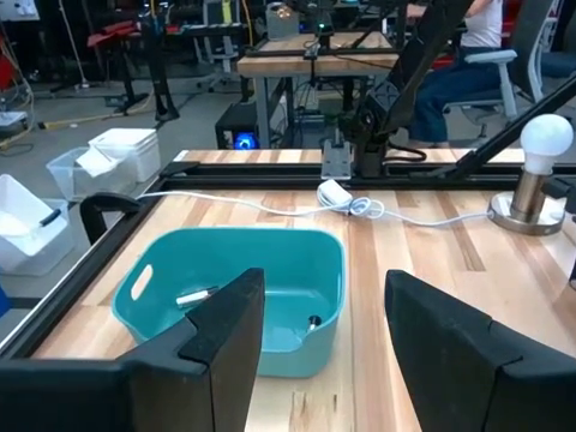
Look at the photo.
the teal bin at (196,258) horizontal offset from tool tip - 0.12 meters to the left
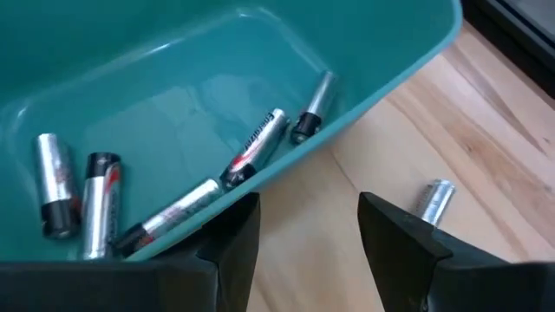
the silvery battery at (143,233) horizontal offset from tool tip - 0.07 meters to the left
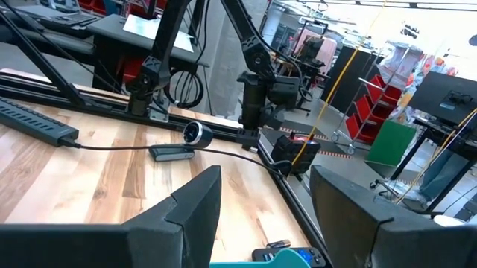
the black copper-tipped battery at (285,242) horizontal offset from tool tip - 0.07 meters to the right
